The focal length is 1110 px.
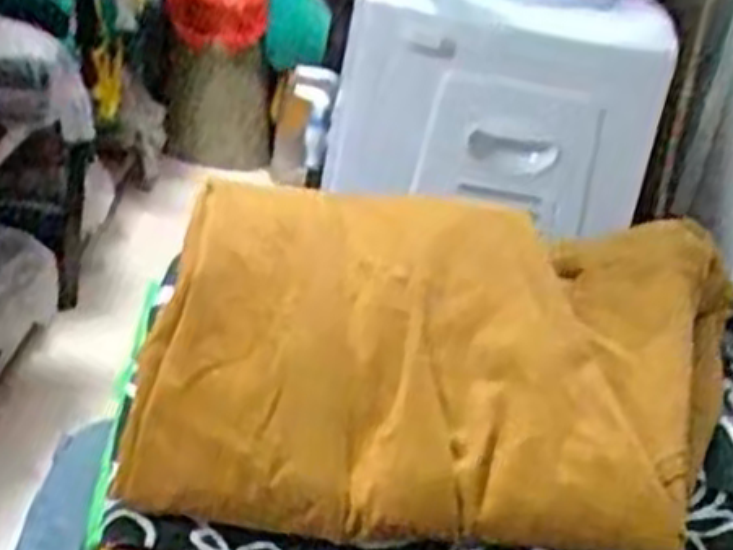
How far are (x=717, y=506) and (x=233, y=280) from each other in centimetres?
26.7

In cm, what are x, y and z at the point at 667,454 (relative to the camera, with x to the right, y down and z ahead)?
(14.4, 8.6, 53.3)

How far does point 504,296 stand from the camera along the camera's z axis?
0.619 m

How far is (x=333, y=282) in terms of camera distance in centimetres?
59.6

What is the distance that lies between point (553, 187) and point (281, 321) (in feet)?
1.536

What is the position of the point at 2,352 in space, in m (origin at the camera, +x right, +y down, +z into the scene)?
(-0.825, 0.175, 2.482)

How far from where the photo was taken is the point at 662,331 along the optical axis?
592mm

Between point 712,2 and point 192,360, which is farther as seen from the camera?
point 712,2

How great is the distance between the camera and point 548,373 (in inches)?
22.28

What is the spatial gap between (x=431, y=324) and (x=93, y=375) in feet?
7.207

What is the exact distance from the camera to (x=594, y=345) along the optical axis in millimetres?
584

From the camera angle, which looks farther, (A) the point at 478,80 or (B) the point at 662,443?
(A) the point at 478,80

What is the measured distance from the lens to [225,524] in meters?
0.520

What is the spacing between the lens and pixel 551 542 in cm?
50.9

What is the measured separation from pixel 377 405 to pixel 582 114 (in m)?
0.462

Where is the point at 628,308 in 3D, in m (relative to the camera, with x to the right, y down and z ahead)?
(0.143, 0.018, 0.611)

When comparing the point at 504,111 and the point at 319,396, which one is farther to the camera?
the point at 504,111

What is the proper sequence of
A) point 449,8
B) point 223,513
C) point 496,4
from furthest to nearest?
point 496,4
point 449,8
point 223,513

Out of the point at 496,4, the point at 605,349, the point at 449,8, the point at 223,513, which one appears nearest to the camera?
the point at 223,513

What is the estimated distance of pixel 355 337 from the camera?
1.825 feet

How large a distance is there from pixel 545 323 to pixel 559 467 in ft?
0.336

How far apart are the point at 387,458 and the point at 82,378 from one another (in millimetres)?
2235

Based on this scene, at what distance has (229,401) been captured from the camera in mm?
521
